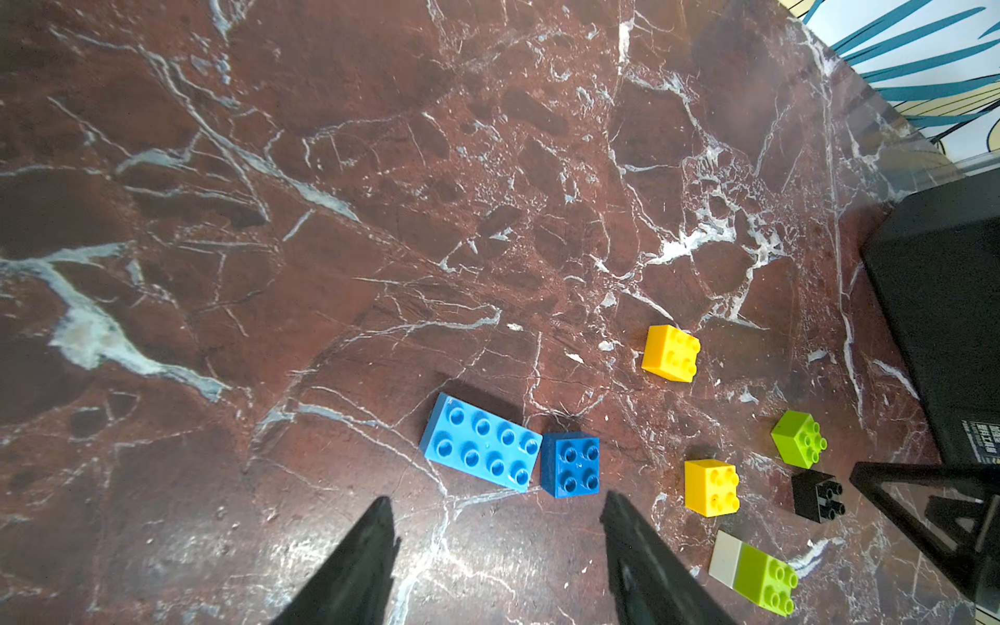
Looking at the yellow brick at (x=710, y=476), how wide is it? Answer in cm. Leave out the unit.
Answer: 3.6
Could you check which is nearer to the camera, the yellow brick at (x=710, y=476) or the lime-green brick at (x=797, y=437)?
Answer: yellow brick
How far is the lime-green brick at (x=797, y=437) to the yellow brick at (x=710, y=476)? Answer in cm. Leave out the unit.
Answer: 10.9
